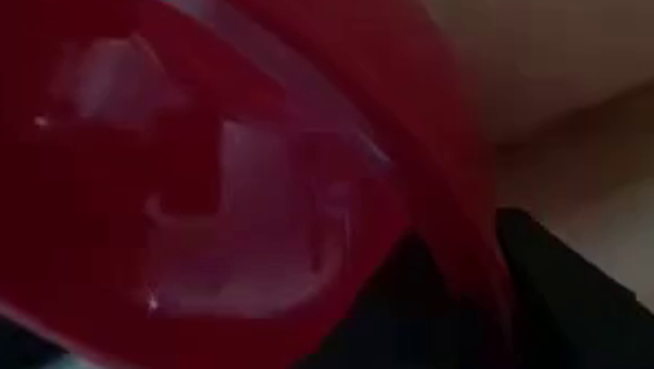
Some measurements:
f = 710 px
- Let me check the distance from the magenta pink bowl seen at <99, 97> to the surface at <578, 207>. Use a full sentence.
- distance from the magenta pink bowl seen at <99, 97> to the surface at <578, 207> is roughly 3.6 in
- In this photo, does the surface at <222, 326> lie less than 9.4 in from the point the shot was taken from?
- Yes
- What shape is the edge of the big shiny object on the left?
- Its edge is curved and looks rounded.
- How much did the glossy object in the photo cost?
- The photo can't show what it cost, so I can't tell.
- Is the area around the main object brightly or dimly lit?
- Dimly lit.
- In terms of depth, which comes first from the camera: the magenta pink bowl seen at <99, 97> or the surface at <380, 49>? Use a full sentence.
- Depth-wise, of the magenta pink bowl seen at <99, 97> and the surface at <380, 49>, the nearer is the surface at <380, 49>.
